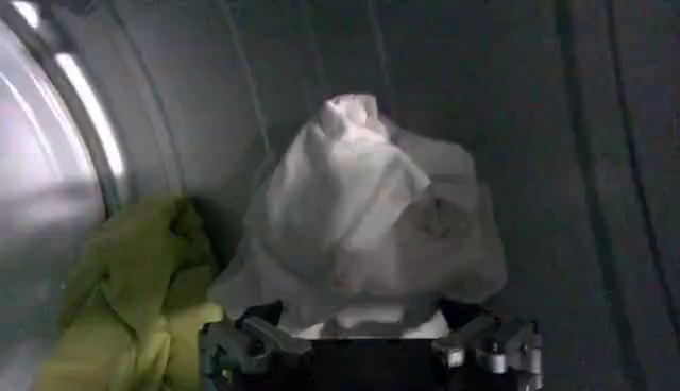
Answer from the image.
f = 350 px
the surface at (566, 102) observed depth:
13.8 centimeters
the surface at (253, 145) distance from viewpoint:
19.1 centimeters
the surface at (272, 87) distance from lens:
17.7 centimeters
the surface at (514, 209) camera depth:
15.6 centimeters
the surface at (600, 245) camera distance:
14.9 centimeters
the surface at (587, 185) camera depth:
14.4 centimeters
